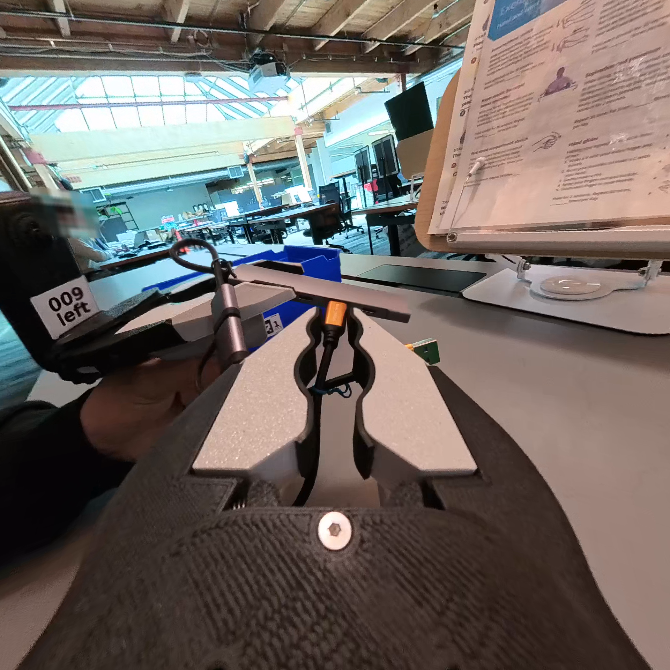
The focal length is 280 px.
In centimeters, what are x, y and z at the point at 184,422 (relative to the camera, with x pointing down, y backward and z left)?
(2.3, -7.4, 4.0)

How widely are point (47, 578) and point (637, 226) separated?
496 millimetres

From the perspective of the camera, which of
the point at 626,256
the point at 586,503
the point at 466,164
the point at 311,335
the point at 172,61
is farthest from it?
the point at 172,61

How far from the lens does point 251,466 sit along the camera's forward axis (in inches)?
2.50

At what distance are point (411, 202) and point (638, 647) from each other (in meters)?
2.060

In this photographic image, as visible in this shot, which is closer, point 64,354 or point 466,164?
point 64,354

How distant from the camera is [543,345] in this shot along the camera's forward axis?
29.1 cm

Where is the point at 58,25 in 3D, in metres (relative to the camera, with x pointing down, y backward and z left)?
(-3.691, -3.357, 3.303)

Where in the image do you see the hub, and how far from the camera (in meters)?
[322, 291], 0.157 meters

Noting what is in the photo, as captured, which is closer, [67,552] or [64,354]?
[64,354]

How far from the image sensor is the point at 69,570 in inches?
7.36

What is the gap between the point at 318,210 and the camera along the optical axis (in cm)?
331.2

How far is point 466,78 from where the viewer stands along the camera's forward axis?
34.7cm

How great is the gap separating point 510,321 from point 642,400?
0.151 meters

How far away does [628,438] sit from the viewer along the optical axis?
0.617 ft

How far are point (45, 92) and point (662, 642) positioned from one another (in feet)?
22.654

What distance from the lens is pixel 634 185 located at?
23.3 cm

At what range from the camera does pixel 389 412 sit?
3.02 inches
